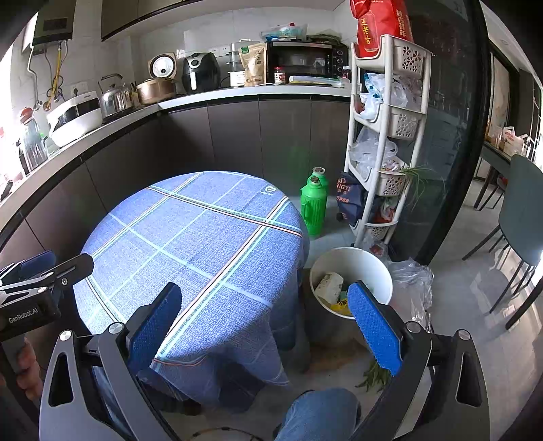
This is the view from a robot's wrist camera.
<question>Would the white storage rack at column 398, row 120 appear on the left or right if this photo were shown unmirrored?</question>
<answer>Right</answer>
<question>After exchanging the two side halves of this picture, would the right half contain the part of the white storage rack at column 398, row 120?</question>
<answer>No</answer>
